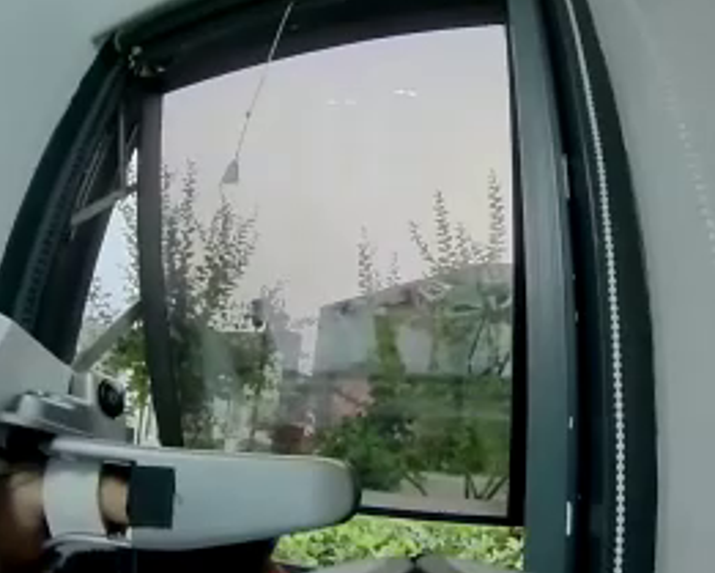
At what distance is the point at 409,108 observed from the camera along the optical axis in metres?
0.61

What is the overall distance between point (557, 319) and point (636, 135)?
151mm

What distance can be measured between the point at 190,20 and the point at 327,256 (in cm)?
45.1

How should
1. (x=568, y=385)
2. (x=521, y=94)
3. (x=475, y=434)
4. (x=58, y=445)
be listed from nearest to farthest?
(x=58, y=445), (x=568, y=385), (x=521, y=94), (x=475, y=434)

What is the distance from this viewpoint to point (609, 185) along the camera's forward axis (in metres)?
0.28

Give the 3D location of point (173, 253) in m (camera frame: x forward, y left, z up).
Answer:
(0.736, 0.326, 0.064)

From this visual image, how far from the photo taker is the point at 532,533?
0.783ft

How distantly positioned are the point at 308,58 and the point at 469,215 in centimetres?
37.3

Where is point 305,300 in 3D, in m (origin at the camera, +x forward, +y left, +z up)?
(0.653, 0.081, -0.020)

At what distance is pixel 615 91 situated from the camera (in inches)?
12.07

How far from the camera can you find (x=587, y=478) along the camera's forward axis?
24.2cm

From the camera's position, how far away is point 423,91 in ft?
1.98

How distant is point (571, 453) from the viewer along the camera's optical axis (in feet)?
0.82

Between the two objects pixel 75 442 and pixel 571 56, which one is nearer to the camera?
pixel 75 442

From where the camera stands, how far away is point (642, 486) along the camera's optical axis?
7.60 inches

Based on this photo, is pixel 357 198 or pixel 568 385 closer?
pixel 568 385

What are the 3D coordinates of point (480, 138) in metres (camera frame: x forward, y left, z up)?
(0.575, -0.170, 0.216)

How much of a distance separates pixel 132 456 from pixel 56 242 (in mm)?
626

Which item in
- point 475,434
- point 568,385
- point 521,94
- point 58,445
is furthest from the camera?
point 475,434

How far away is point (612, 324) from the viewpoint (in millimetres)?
237

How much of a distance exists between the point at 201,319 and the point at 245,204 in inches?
8.20

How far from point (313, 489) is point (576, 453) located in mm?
218

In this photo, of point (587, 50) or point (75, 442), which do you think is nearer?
point (75, 442)
